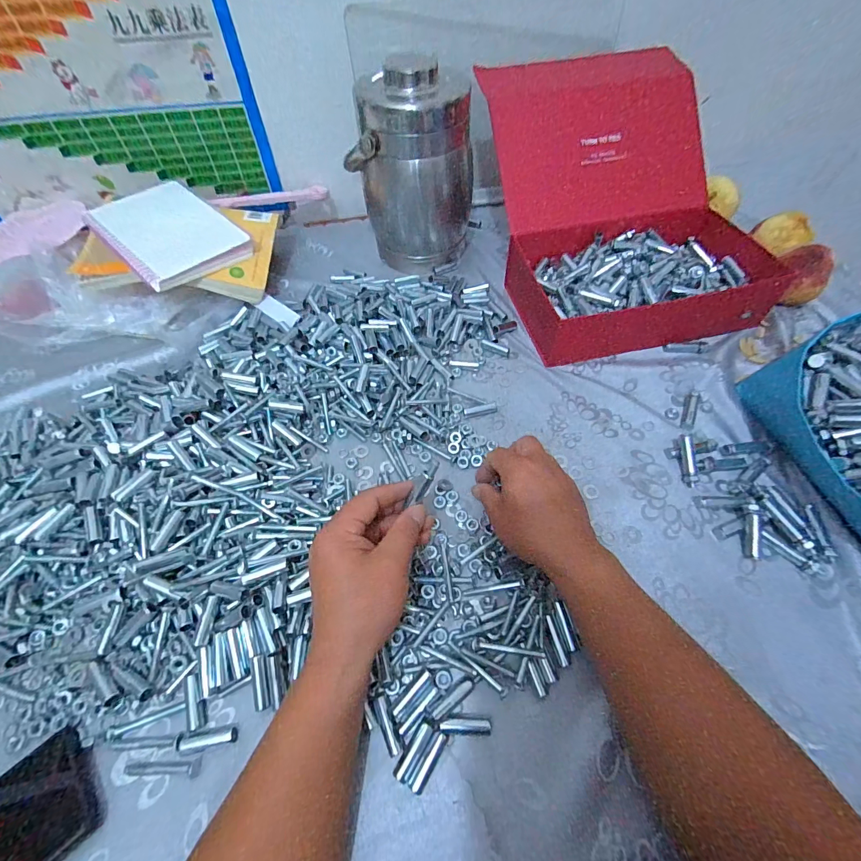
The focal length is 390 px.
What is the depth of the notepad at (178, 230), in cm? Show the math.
Edges: (85, 216), (252, 251)
Physical span ~ 24.7 cm
Span in the image = sqrt((252 - 85)**2 + (251 - 216)**2) = 171 px
Depth = focal length * physical span / span in the image = 390 * 24.7 / 171 = 56.3 cm
